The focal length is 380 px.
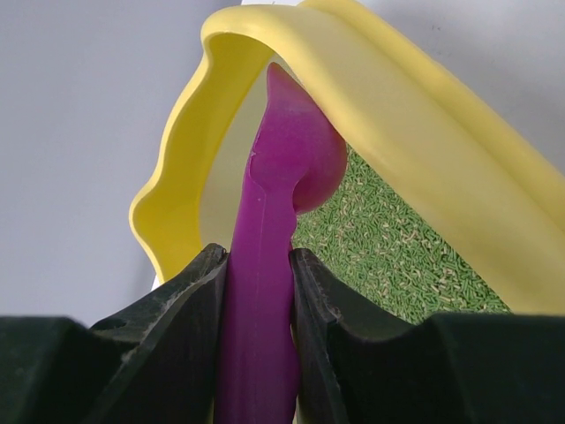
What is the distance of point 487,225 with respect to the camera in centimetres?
14.9

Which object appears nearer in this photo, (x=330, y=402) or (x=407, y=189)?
(x=330, y=402)

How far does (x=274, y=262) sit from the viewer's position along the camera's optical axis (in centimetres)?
12.8

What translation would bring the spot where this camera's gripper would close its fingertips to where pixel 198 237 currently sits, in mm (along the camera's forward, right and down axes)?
(249, -80, 9)

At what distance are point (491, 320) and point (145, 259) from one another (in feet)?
2.43

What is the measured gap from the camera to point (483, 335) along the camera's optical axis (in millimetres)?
34

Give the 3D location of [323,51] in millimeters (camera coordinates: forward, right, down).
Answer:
(193, 21, -81)

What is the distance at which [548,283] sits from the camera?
141mm

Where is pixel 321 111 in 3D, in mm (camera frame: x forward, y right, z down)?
(180, 18, -47)

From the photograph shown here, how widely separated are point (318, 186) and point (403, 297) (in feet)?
0.55

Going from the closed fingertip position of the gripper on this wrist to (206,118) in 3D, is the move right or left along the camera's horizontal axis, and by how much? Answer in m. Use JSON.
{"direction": "left", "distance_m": 0.056}

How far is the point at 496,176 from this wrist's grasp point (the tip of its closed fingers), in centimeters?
11.0

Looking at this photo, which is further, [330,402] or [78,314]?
[78,314]

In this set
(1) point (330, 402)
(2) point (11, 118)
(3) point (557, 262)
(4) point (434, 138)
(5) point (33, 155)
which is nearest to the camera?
(1) point (330, 402)

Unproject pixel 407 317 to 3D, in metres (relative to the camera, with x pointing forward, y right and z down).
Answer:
(0.286, 0.092, 0.078)

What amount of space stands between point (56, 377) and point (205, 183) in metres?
0.36

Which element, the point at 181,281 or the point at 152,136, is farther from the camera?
the point at 152,136

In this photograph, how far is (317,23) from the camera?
0.715 ft

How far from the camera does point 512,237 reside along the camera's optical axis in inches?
5.82

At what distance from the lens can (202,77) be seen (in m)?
0.27

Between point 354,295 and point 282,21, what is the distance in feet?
0.56

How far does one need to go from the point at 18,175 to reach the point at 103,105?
146mm

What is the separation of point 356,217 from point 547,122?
15.0 centimetres

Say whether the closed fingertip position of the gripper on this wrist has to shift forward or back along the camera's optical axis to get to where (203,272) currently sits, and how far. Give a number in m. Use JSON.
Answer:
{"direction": "back", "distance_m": 0.038}

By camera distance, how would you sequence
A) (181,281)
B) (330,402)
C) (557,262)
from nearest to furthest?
(330,402) → (181,281) → (557,262)

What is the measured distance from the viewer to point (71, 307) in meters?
0.68

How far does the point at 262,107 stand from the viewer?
1.127 feet
